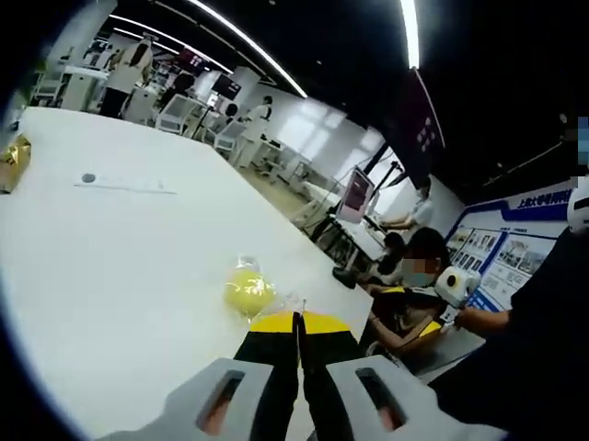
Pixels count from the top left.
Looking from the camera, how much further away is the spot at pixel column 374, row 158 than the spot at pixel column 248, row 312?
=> It's 23.4 inches farther away.
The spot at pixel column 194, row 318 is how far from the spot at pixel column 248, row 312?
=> About 3.6 inches.
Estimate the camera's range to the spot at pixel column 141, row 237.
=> Maybe 10.2 inches.
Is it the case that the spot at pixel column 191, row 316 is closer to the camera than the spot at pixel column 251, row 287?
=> Yes
